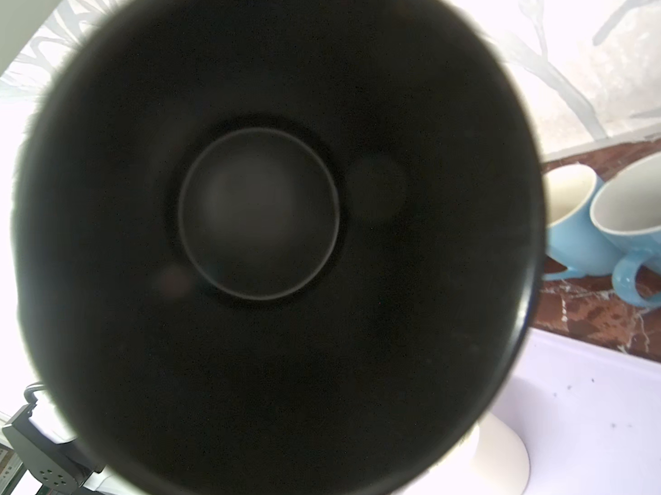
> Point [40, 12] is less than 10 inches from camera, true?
no
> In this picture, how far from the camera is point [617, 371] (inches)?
roughly 13 inches
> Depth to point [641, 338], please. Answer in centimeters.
roughly 33 centimeters
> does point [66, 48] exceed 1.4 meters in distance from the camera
no
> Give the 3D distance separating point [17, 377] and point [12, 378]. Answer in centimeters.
roughly 1 centimeter
